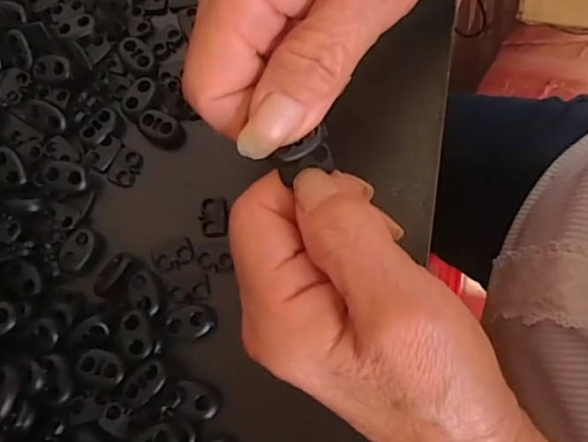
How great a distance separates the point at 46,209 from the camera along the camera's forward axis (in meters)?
0.24

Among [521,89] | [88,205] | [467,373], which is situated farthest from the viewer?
[521,89]

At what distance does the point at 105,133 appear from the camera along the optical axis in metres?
0.24

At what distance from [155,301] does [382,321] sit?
0.405 feet

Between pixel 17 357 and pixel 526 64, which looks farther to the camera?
pixel 526 64

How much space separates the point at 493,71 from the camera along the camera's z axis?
0.64 m

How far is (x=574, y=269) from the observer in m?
0.29

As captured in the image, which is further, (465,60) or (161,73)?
(465,60)

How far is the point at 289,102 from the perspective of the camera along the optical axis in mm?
155

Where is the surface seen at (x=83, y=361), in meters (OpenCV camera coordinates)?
(-0.087, 0.058, 0.210)

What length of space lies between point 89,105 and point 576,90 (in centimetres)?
59.7

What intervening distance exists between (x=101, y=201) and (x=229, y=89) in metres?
0.12

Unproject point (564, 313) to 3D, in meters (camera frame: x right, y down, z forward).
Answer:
(0.148, 0.051, 0.279)

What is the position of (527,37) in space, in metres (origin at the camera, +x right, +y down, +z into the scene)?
(0.261, -0.205, 0.569)

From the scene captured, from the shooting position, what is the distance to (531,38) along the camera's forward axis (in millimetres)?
567

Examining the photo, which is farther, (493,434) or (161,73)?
(161,73)

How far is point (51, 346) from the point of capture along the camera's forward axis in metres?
0.21

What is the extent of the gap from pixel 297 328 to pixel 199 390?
8.8 cm

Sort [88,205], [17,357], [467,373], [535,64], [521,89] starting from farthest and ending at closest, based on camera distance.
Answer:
[521,89] → [535,64] → [88,205] → [17,357] → [467,373]

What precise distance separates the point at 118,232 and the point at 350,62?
0.14 metres

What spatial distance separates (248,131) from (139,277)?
0.332 ft

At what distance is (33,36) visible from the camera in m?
0.26

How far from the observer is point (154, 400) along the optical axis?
0.670 feet
